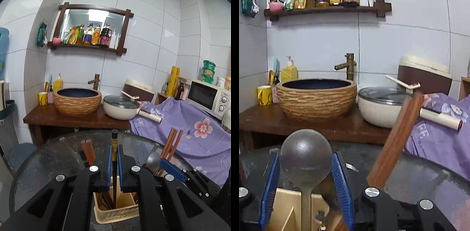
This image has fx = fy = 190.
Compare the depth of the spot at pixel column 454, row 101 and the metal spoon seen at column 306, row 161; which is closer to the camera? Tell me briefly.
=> The metal spoon seen at column 306, row 161, I think.
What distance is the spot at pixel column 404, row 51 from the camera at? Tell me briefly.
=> I'd estimate 1054 millimeters.
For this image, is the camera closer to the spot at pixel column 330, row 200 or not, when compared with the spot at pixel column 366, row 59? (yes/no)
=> yes
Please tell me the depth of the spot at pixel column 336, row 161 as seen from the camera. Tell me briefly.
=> Maybe 115 millimeters.
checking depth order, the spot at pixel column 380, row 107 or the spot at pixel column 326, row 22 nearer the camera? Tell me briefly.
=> Pretty sure it's the spot at pixel column 380, row 107.
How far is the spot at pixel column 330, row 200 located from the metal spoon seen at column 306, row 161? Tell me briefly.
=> Roughly 66 millimeters in a straight line.
